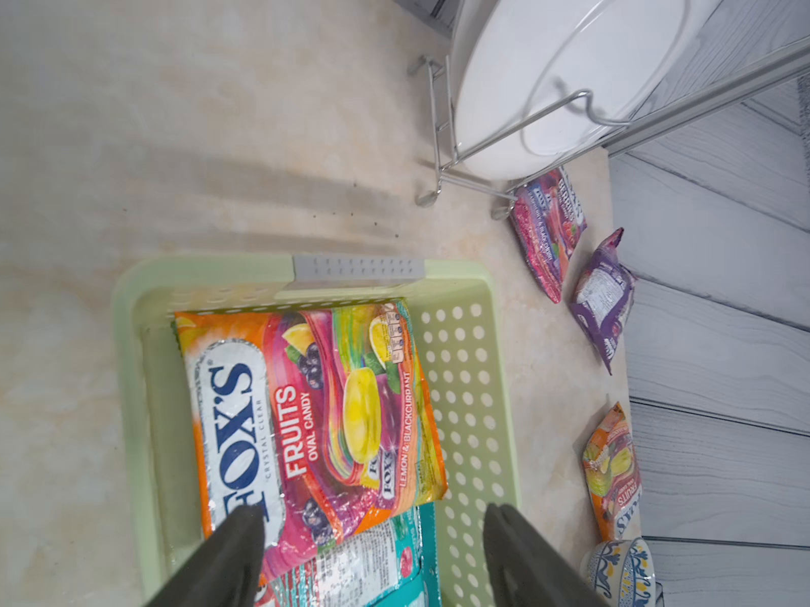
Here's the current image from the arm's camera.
The TCP must translate sideways to align with the basket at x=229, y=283, by 5.2 centimeters to the left.
The depth of the basket is 13.1 centimeters.
Aligning the fingers with the basket, as seen in the wrist camera, takes a vertical move of 4.1 centimeters up.
